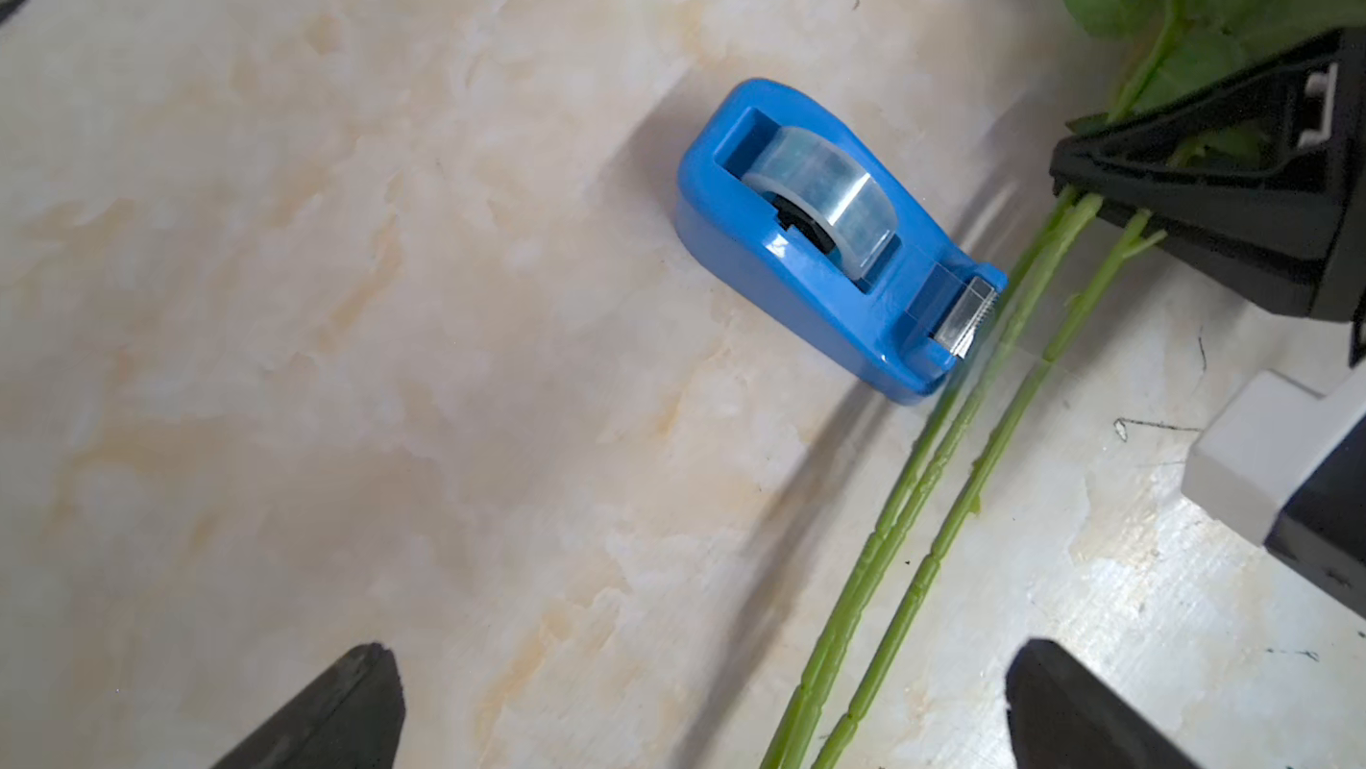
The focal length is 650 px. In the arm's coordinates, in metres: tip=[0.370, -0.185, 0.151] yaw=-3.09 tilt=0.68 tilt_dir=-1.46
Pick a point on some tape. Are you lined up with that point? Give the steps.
Tape: pixel (825, 196)
Spot straight below the gripper: (717, 553)
Gap right in the image: about 0.035 m
Gap up in the image: about 0.104 m
Image right, in the arm's axes = (cos(yaw), sin(yaw)) = (cos(-3.09), sin(-3.09)) = (-0.999, -0.052)
Image up, in the arm's axes = (-sin(yaw), cos(yaw)) = (0.052, -0.999)
Move = gap right * image right + gap up * image up = 0.035 * (-0.999, -0.052) + 0.104 * (0.052, -0.999) = (-0.030, -0.106) m
New position = tip + move = (0.370, -0.185) + (-0.030, -0.106) = (0.340, -0.291) m
Distance to move = sqrt((-0.030)^2 + (-0.106)^2) = 0.110 m
Lined up (within 0.02 m)? 0.110 >= 0.02, so no
